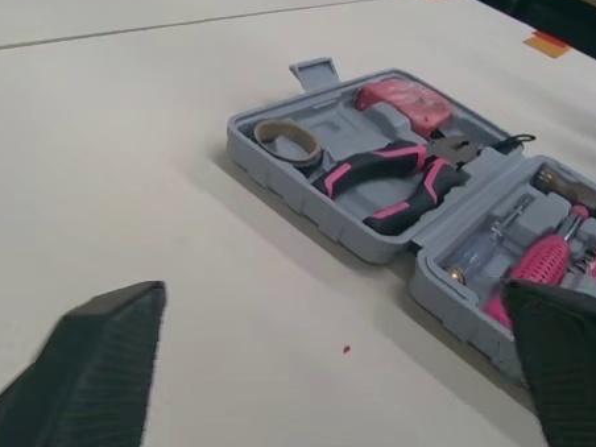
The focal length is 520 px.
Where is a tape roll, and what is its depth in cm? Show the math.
Position in the image: (269, 131)
Edges: (256, 125), (320, 157)
Apparent span = sqrt((320 - 256)^2 + (157 - 125)^2) = 72 px
Physical span: about 3.9 cm
Distance = focal length * physical span / apparent span = 520 * 3.9 / 72 = 28.2 cm
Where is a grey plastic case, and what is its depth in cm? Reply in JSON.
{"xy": [346, 131], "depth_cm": 32.4}
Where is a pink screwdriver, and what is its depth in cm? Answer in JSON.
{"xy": [545, 263], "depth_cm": 26.5}
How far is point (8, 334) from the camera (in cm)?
17.5
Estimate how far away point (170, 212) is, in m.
0.238
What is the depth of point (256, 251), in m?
0.236
